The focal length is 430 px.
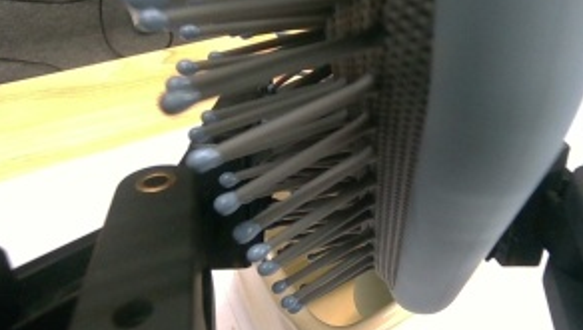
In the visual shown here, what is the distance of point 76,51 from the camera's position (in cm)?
122.9

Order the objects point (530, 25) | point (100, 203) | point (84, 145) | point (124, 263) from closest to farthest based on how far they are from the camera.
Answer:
point (530, 25) → point (124, 263) → point (100, 203) → point (84, 145)

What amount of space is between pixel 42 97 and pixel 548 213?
0.345 meters

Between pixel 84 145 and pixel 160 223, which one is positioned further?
pixel 84 145

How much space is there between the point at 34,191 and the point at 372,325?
0.754 feet

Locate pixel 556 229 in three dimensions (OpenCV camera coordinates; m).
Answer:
(0.051, 0.013, 0.079)

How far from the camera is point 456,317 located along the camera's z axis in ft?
0.810

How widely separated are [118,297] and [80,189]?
0.239 m

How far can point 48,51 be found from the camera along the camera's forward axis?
1.225 m

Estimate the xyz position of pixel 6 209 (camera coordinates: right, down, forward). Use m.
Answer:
(-0.160, 0.024, 0.266)

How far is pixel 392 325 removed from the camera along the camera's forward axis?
0.128 metres

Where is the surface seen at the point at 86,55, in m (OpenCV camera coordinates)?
(-0.552, -0.301, 1.226)

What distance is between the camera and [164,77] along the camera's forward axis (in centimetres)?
35.1

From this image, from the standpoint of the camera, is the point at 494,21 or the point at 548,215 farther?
the point at 548,215

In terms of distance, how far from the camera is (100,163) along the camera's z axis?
285mm

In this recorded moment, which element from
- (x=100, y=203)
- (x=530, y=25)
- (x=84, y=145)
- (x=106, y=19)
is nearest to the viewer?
(x=530, y=25)

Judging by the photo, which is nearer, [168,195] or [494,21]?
[494,21]

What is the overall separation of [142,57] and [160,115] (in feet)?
0.211

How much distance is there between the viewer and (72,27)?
1.278m

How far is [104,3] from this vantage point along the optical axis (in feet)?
4.408

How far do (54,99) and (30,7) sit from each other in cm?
121.0

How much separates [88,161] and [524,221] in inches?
10.44

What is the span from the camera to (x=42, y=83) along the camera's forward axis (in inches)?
13.35
